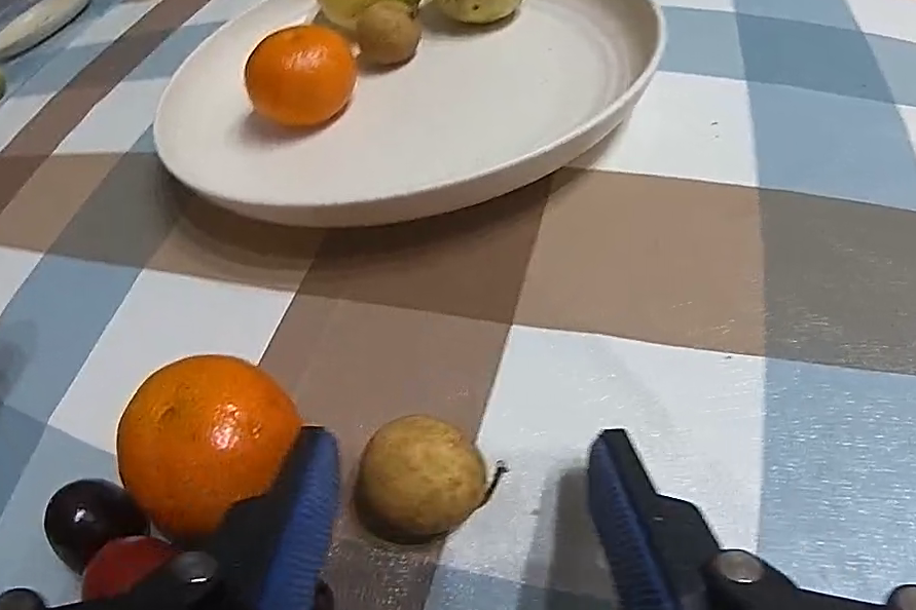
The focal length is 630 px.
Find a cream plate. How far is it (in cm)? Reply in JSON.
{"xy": [535, 97], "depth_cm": 22.4}
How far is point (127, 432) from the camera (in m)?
0.12
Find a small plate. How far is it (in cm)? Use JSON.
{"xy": [41, 20], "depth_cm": 71.7}
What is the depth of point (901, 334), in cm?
14.0
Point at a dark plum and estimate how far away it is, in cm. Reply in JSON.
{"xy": [89, 518], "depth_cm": 12.1}
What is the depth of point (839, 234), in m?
0.17
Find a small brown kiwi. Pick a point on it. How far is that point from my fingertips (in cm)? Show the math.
Where the fingertips would meet: pixel (465, 467), depth ≈ 12.9 cm
Small brown kiwi: pixel (422, 477), depth ≈ 11.8 cm
Ahead = object depth - fingertip depth = 11.8 - 12.9 = -1.1 cm
Right of the fingertips ≈ -0.9 cm
Down from the fingertips ≈ -0.1 cm
Straight-line distance = sqrt(ahead^2 + right^2 + down^2) = sqrt((-1.1)^2 + (-0.9)^2 + (-0.1)^2) = 1.4 cm
